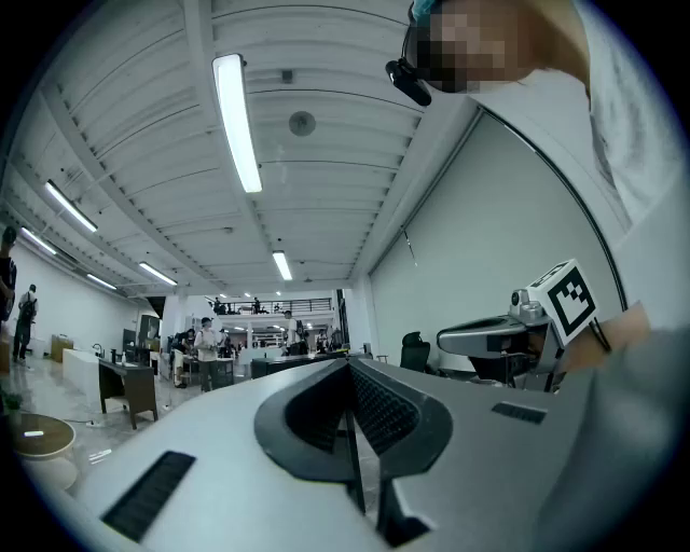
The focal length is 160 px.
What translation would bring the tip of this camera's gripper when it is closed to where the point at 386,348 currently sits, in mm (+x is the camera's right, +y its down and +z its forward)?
(807, 1347, 2829)

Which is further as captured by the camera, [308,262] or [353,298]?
[353,298]

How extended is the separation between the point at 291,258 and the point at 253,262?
0.837 meters

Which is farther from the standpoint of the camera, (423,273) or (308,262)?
(308,262)

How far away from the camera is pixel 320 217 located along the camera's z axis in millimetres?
2365

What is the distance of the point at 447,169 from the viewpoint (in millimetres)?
1348

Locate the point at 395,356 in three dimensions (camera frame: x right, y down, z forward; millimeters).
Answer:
(889, 1399, 2609)

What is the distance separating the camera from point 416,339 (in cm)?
168.4

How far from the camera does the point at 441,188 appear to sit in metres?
1.483

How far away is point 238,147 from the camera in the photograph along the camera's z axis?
0.935 m

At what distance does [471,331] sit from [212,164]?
229.8cm

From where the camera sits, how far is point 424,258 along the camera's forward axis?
74.53 inches

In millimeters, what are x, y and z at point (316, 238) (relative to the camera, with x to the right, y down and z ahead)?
(-500, -679, 2835)

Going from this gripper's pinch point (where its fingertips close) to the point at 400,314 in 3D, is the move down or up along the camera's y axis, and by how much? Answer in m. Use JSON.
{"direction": "down", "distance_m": 0.549}

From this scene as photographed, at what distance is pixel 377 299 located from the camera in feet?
10.838

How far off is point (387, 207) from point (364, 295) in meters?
2.024

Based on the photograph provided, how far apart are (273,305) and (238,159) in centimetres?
425.4

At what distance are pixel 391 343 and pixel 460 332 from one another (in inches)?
114.32

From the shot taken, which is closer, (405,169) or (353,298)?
(405,169)

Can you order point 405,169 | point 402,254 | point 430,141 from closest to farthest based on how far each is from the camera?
point 430,141, point 405,169, point 402,254

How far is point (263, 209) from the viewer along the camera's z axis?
202.8cm

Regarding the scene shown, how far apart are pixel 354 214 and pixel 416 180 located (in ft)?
3.530

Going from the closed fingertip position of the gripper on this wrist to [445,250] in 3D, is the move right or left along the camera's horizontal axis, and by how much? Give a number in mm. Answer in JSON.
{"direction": "right", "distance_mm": 1064}

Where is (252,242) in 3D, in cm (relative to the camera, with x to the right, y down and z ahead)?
(-160.8, -61.0, 260.0)

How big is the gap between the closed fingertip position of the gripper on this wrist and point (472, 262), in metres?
1.613

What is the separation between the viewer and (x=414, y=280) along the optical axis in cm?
211.0

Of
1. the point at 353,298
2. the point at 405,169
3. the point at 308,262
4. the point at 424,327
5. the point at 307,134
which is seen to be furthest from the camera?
the point at 353,298
